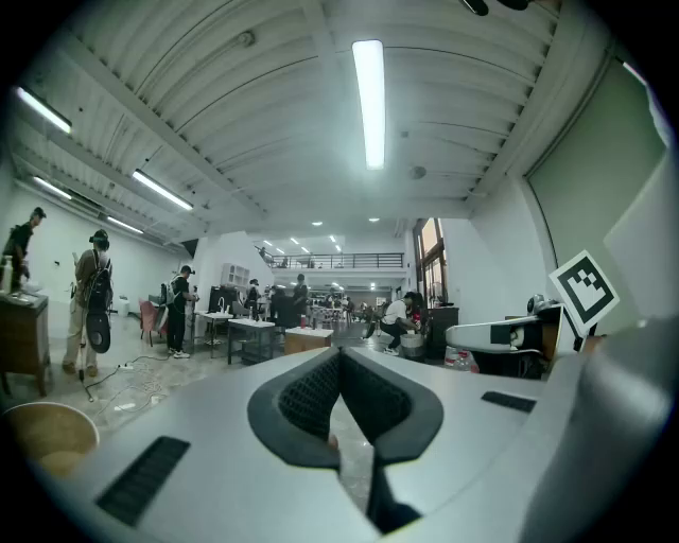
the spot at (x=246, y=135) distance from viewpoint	145 centimetres
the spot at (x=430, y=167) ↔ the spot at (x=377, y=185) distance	89 centimetres
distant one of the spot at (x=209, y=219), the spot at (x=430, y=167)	the spot at (x=209, y=219)
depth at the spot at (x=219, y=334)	367 centimetres
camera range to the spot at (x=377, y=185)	249 centimetres
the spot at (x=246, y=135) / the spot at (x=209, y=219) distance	277 centimetres
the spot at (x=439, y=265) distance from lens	492 centimetres
